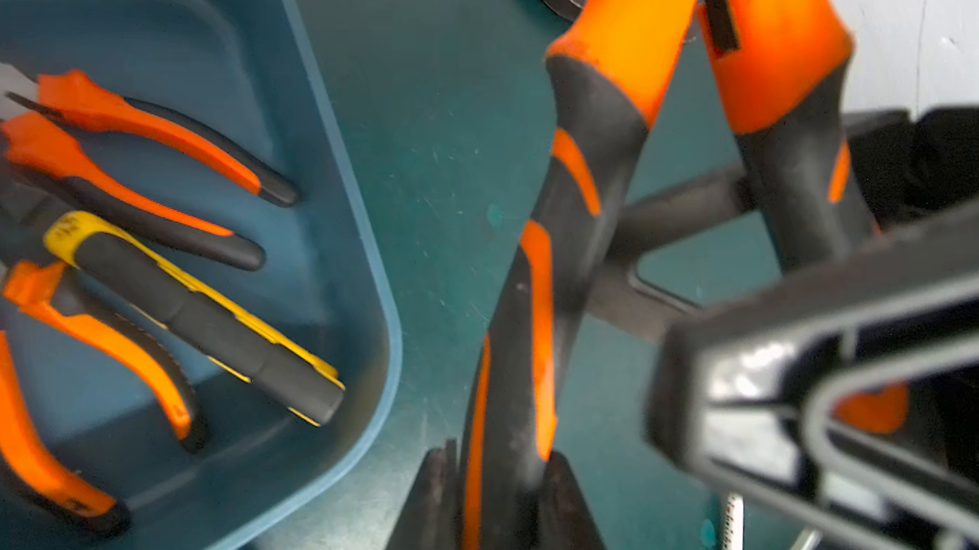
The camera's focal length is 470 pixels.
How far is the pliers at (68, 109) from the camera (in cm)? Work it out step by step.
Real span ~ 4.3 cm
Edges: (37, 172), (86, 74)
Span in the image = sqrt((86 - 37)**2 + (172 - 74)**2) = 110 px
Depth = focal length * real span / span in the image = 470 * 4.3 / 110 = 18.4 cm
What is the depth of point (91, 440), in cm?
19.2
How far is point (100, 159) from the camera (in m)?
0.21
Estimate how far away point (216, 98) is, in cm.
24.1
